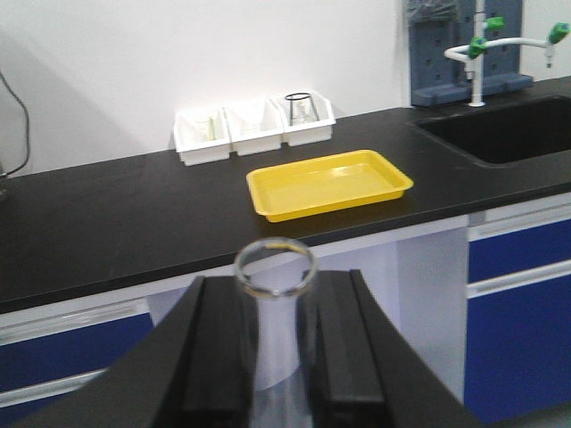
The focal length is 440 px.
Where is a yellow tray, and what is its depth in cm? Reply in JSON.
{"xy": [353, 178], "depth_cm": 103.1}
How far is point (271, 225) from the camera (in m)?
0.884
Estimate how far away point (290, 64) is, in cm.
142.2
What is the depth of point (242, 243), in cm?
83.2
